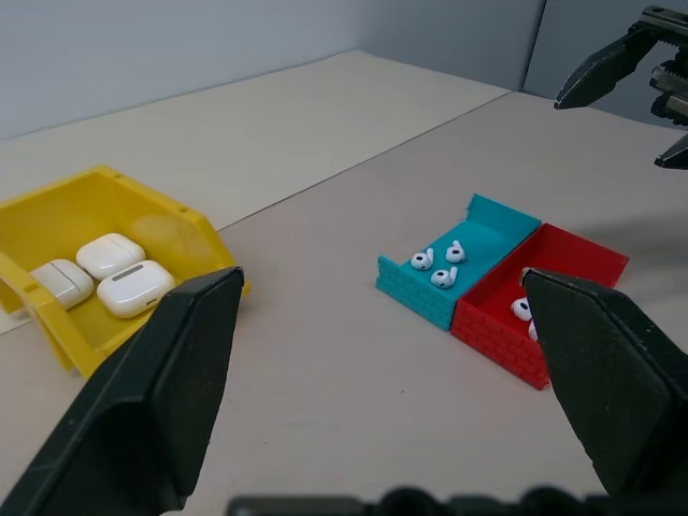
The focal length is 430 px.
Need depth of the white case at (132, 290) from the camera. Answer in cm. The depth is 29.4cm.
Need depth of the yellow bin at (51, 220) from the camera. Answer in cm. The depth is 32.2cm.
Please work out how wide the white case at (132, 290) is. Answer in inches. My estimate is 1.8in.
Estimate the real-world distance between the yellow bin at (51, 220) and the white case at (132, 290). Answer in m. Just about 0.098m.
